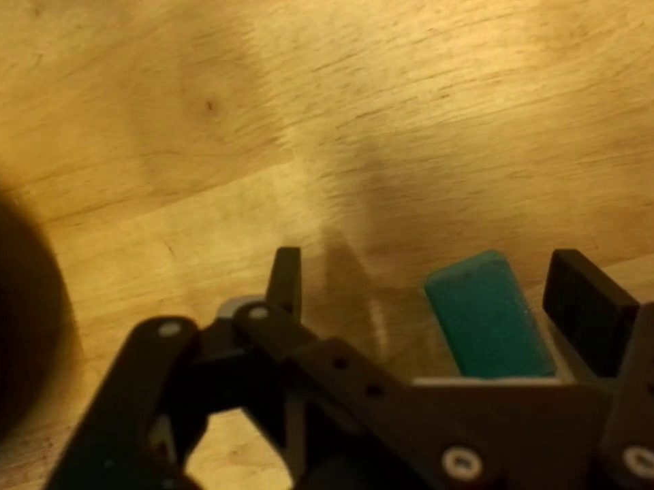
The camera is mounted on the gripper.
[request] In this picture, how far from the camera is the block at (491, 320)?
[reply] 0.167 metres
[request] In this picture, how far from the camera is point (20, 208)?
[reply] 0.234 metres
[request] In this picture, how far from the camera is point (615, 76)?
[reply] 0.177 metres
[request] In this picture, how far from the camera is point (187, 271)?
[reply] 0.215 metres
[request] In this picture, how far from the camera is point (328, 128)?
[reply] 0.201 metres
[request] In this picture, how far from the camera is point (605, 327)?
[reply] 0.128 metres
